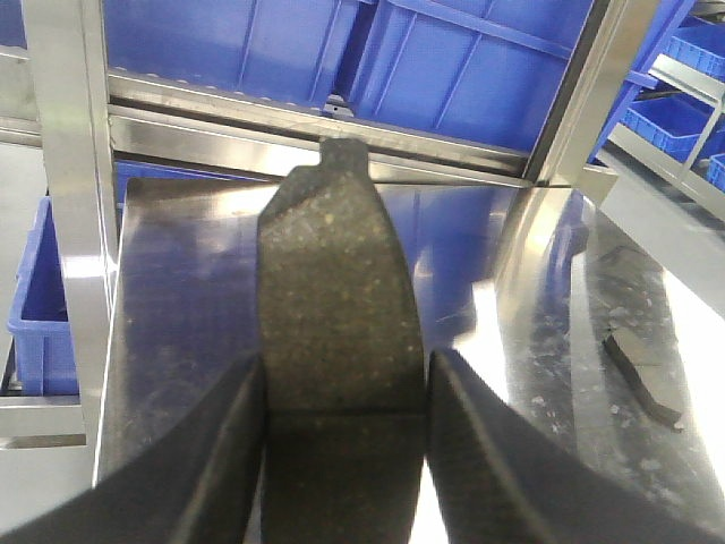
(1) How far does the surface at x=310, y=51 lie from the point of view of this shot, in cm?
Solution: 74.8 cm.
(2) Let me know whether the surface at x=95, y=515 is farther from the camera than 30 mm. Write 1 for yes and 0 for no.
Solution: 1
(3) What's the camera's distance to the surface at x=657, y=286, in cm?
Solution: 63.9 cm.
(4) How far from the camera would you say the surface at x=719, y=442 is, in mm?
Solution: 461 mm.
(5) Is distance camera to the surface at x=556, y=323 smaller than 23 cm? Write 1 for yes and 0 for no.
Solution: 0
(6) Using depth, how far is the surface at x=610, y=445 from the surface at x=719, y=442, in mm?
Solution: 105 mm.
